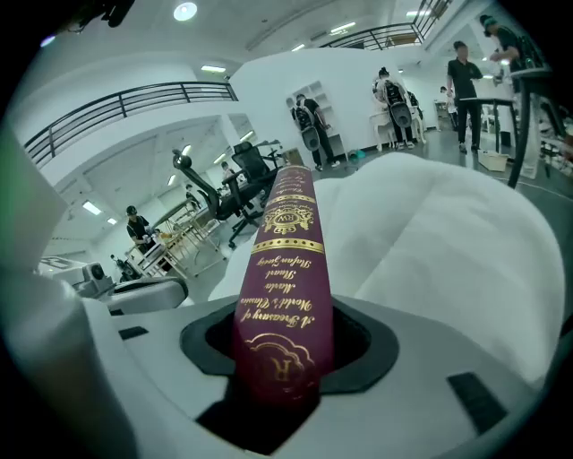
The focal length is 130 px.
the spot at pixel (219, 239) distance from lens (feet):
6
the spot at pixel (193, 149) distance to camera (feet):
12
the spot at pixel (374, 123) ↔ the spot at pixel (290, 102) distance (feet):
6
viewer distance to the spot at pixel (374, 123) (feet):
7
